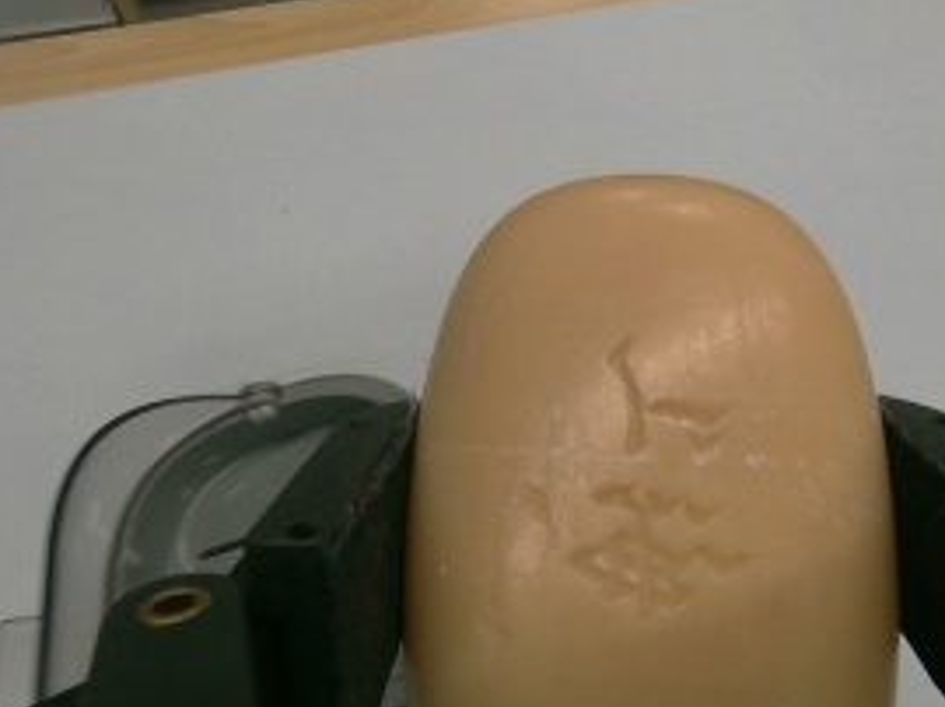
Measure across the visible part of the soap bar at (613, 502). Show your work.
Physical span ~ 5.1 cm
Edge pixels: (414, 502), (887, 502)
Span in pixels = 887 - 414 = 473 px
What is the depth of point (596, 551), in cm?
7.4
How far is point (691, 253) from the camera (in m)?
0.086
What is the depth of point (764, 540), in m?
0.074
